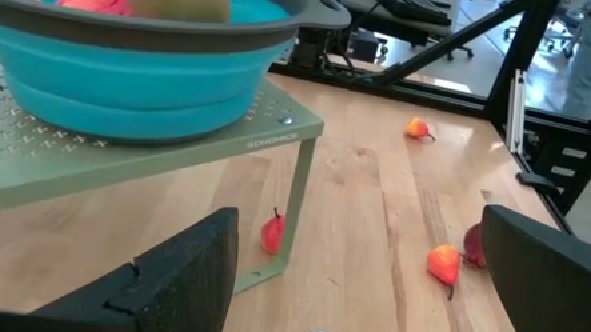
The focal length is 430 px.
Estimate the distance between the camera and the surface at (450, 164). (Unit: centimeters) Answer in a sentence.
The surface at (450, 164) has a depth from the camera of 61.4 centimeters.

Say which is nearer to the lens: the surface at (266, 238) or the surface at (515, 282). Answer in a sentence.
Weighing the surface at (266, 238) against the surface at (515, 282) for camera distance, the nearer is the surface at (515, 282).

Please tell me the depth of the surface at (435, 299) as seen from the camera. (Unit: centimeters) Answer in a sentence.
Measured from the camera, the surface at (435, 299) is 39.3 centimeters away.

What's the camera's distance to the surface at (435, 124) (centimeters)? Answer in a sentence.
From the lens, the surface at (435, 124) is about 72.4 centimeters away.

